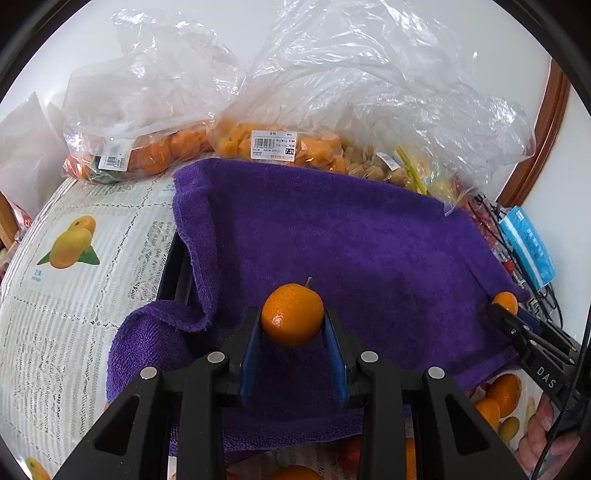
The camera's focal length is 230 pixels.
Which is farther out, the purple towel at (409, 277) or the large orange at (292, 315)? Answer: purple towel
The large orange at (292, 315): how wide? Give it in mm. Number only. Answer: 29
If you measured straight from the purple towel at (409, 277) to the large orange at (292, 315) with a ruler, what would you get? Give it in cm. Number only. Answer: 13.8
